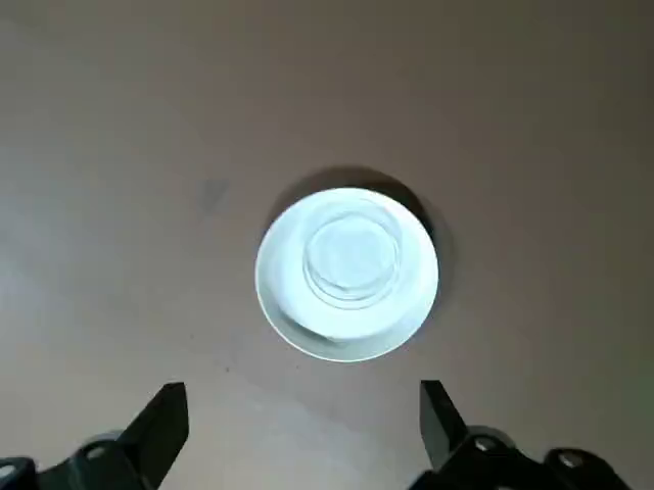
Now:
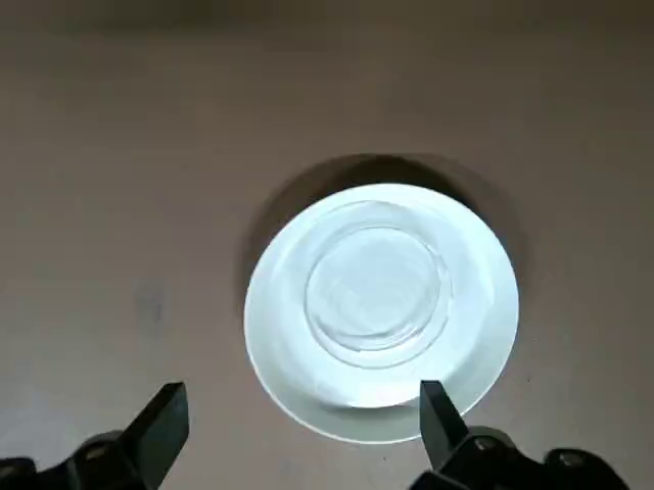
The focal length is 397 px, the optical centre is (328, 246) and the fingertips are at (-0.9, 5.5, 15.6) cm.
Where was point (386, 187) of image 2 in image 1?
[386, 198]
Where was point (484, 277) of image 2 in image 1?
[420, 281]
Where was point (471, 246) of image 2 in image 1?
[421, 258]
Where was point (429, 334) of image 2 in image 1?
[370, 301]
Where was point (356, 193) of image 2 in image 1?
[367, 194]
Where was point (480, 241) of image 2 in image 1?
[427, 257]
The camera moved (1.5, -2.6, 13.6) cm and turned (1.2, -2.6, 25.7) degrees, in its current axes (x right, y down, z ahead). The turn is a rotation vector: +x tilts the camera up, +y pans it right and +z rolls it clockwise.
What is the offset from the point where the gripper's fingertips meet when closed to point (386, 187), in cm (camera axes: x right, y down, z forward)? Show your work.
Same point in image 1: (386, 198)
Lens distortion: small
Without the rotation = (386, 198) rotated by (-1.2, 2.6, -25.7) degrees = (379, 181)
Shift in x = 379 − 386 = -7 px, too small to triangulate
Depth by eye ≈ 24.7 cm
Right of the camera = (x − centre x) × depth ÷ focal length = (386 − 328) × 24.7 ÷ 397 = 3.6 cm
Down from the camera = (y − centre y) × depth ÷ focal length = (187 − 246) × 24.7 ÷ 397 = -3.7 cm
From the fingertips = (right, down, depth) − fingertips = (3.6, -3.7, 24.7) − (-0.9, 5.5, 15.6) = (4.5, -9.2, 9.1) cm
Is that point where the fingertips would close? no
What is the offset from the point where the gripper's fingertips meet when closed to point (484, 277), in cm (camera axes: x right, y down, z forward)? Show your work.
Same point in image 1: (420, 281)
Lens distortion: small
Without the rotation = (420, 281) rotated by (-1.2, 2.6, -25.7) degrees = (447, 242)
Shift in x = 447 − 484 = -37 px
Pixels from centre = 447 − 328 = 119 px
Depth = (focal length × move right − pixels from centre × move ahead) ÷ shift = (397 × 1.5 − 119 × 13.6) ÷ (-37) = (595.5 − 1618.4) ÷ (-37) = -1022.9 ÷ (-37) = 27.6 cm
Right of the camera = (x − centre x) × depth ÷ focal length = (484 − 328) × 27.6 ÷ 397 = 10.8 cm
Down from the camera = (y − centre y) × depth ÷ focal length = (277 − 246) × 27.6 ÷ 397 = 2.2 cm
From the fingertips = (right, down, depth) − fingertips = (10.8, 2.2, 27.6) − (-0.9, 5.5, 15.6) = (11.7, -3.3, 12.0) cm
Is that point where the fingertips would close? no
